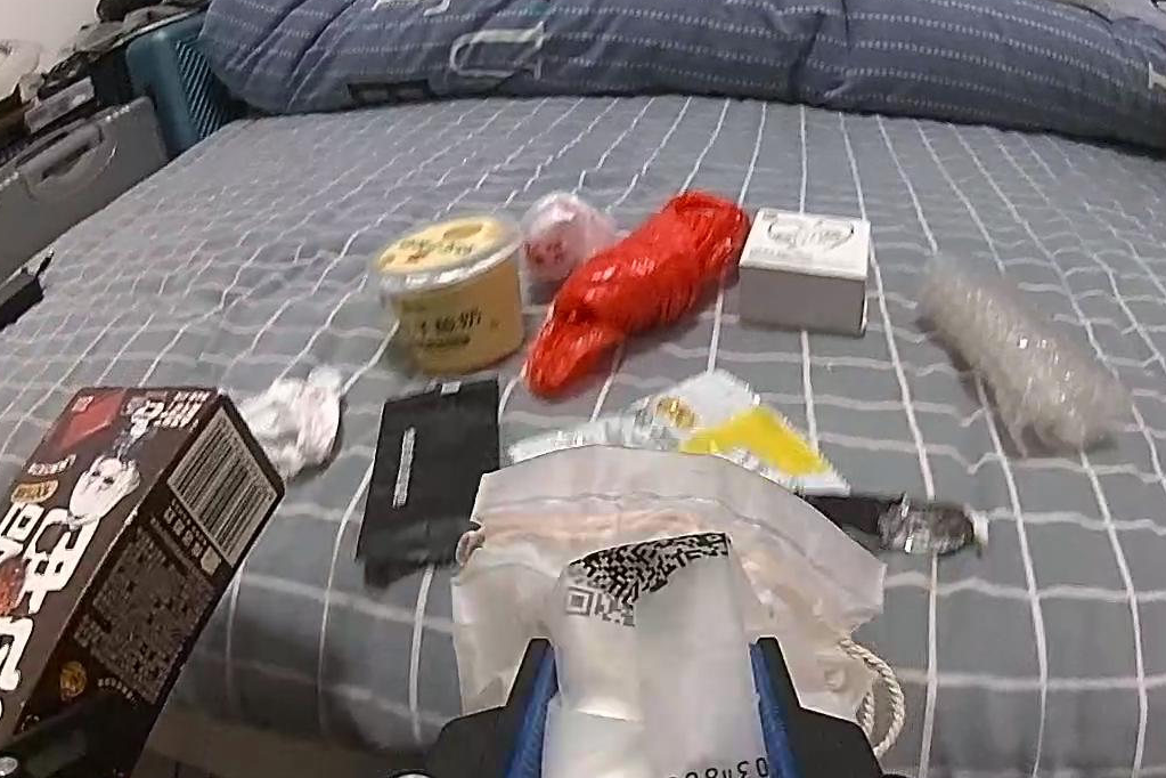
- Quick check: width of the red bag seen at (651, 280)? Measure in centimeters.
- 4.8 cm
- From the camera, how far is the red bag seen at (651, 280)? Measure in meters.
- 0.347 m
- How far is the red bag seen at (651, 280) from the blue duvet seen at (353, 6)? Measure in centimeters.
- 97.9 cm
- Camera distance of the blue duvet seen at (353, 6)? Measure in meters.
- 0.860 m
